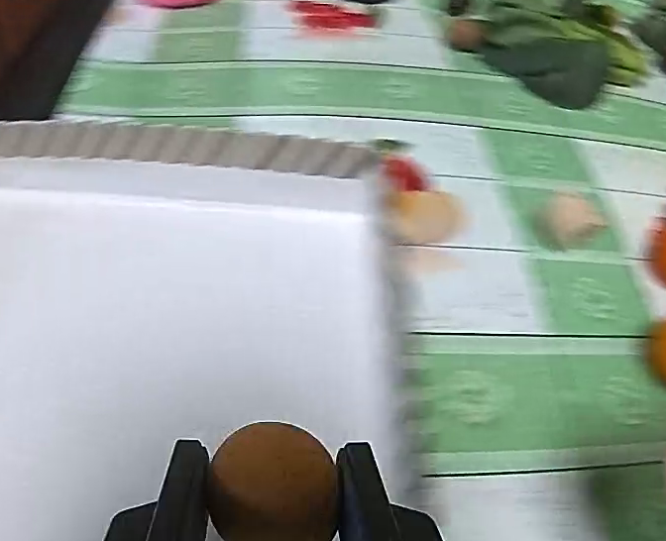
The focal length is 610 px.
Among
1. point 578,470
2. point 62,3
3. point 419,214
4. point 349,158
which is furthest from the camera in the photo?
point 62,3

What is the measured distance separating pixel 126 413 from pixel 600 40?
0.365 m

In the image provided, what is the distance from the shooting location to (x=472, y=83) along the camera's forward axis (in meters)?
0.366

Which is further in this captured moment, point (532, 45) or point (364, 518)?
point (532, 45)

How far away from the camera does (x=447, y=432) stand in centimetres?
21.0

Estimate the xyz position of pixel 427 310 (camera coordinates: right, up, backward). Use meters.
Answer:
(0.038, -0.016, -0.245)

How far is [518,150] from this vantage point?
0.325 meters

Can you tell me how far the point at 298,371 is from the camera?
0.215 m

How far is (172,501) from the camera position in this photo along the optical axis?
3.65 inches

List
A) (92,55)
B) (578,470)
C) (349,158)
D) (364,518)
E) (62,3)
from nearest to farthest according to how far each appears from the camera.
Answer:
(364,518) < (578,470) < (349,158) < (92,55) < (62,3)

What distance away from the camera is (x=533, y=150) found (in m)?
0.327

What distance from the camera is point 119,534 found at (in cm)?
8.5

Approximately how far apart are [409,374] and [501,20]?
0.298 metres

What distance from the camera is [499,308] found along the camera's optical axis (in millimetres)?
249

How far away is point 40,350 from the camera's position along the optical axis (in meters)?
0.203

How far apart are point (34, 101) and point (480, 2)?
332 mm

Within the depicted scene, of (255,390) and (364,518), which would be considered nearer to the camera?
(364,518)

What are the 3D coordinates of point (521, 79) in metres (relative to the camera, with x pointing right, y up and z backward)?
(0.124, 0.125, -0.372)

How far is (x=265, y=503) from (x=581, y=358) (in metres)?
0.177

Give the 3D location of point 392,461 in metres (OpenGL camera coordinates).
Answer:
(0.020, -0.060, -0.188)

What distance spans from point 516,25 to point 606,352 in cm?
24.7

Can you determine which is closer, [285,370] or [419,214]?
[285,370]

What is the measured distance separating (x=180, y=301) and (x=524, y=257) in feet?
0.503
